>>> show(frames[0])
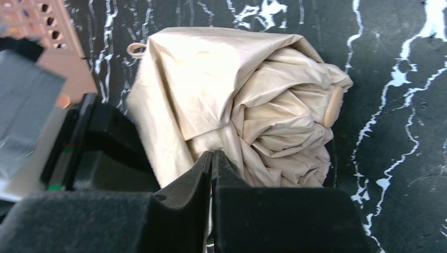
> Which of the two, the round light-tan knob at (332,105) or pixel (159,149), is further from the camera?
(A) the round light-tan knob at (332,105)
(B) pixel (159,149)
B
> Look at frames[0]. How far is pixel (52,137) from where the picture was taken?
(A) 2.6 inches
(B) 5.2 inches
B
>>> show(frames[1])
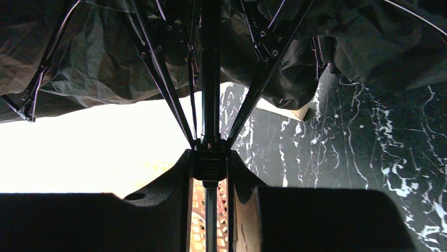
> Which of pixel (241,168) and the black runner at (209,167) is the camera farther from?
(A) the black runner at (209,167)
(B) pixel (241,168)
A
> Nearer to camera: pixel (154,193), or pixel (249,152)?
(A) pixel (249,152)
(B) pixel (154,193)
B
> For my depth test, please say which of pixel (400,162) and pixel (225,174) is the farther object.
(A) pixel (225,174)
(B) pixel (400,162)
B
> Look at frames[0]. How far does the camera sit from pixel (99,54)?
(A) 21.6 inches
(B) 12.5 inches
B
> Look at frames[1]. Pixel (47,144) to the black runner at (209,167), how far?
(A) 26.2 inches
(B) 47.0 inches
A
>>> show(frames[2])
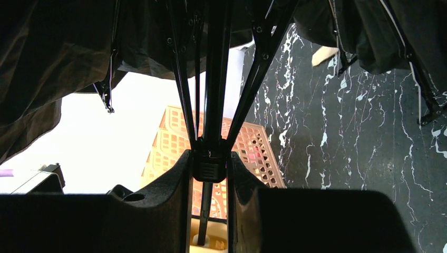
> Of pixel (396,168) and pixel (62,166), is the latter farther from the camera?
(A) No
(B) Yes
B
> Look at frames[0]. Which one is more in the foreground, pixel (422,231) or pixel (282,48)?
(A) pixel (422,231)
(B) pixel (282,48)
B
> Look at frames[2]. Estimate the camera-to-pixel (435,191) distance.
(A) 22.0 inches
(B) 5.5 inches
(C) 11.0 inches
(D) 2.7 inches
C
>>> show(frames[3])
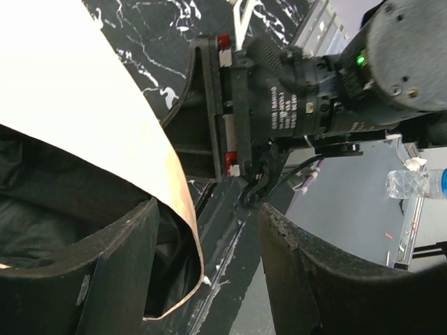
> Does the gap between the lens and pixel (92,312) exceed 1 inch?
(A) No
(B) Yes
B
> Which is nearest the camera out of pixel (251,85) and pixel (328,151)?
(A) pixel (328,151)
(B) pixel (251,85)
B
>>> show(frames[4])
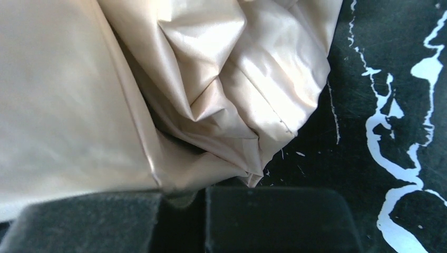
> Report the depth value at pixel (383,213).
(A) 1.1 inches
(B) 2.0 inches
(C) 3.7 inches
C
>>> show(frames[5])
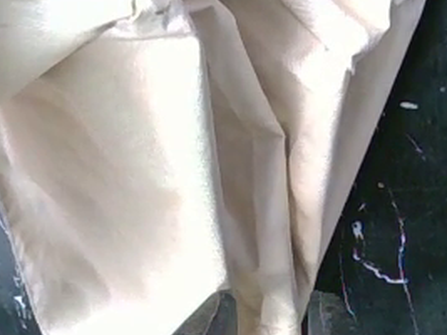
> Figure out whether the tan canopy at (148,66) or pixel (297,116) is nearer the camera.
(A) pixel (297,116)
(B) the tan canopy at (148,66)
B
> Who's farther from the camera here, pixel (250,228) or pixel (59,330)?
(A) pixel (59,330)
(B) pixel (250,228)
A
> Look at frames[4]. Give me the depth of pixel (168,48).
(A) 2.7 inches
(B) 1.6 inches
A
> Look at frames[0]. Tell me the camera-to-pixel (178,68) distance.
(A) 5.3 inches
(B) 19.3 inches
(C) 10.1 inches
A
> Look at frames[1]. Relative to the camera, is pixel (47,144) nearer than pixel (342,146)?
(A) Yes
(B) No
B
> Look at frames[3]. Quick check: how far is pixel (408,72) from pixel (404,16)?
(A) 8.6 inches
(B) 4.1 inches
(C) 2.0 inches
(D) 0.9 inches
D
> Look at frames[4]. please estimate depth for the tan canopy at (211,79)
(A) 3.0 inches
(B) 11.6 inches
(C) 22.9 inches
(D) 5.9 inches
A
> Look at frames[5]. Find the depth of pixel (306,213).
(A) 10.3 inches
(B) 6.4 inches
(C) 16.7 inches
B
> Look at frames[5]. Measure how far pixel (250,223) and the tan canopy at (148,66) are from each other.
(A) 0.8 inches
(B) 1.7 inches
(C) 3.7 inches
B
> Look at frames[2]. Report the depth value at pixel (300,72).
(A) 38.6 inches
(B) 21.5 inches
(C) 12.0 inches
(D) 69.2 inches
B
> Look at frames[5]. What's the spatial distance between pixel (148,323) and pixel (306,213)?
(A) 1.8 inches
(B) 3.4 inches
A
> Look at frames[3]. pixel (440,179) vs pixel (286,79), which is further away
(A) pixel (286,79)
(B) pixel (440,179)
B
